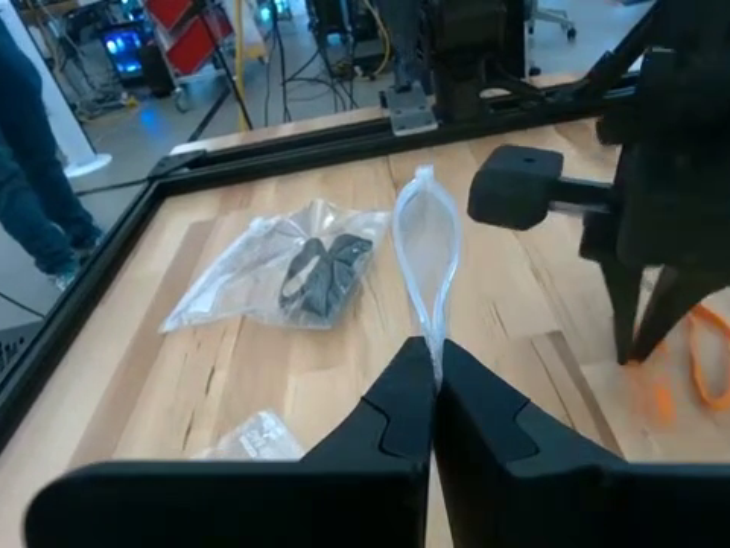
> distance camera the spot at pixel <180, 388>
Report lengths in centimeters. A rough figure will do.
about 33 cm
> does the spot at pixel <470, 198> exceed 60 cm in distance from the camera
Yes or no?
no
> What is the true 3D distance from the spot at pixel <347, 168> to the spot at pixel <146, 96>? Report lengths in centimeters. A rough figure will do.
about 423 cm
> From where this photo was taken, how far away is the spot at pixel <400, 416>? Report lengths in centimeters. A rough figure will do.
about 7 cm
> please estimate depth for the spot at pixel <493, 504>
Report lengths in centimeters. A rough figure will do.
about 6 cm
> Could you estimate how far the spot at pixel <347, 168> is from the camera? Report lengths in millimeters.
about 565 mm
